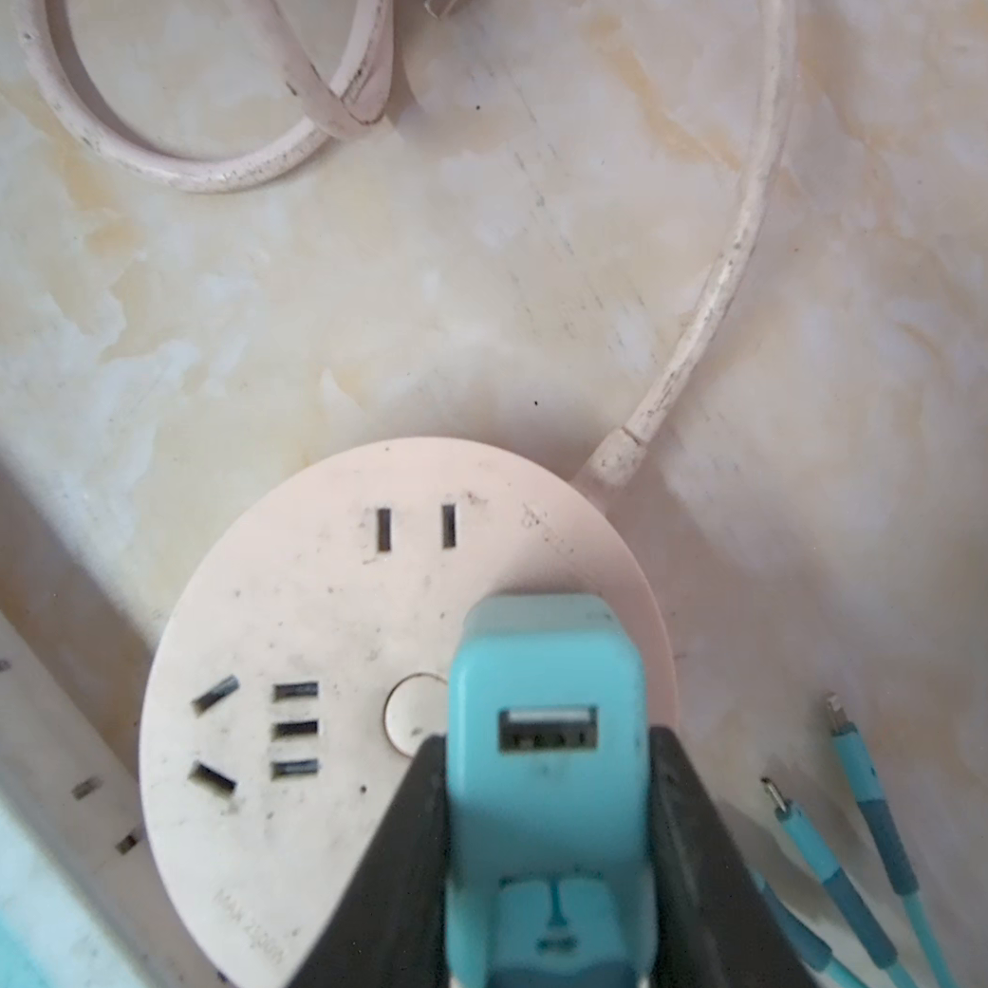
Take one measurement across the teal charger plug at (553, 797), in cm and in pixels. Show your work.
Actual span ≈ 2.5 cm
Endpoints: (449, 797), (648, 797)
Span in the image = 648 - 449 = 199 px
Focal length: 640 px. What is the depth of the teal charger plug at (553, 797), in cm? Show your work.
Depth = focal length * actual span / span in the image = 640 * 2.5 / 199 = 8.0 cm
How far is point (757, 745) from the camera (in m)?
0.15
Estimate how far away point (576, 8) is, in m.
0.18
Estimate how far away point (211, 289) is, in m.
0.16
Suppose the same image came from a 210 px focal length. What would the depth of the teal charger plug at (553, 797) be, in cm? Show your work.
Depth = focal length * actual span / span in the image = 210 * 2.5 / 199 = 2.6 cm
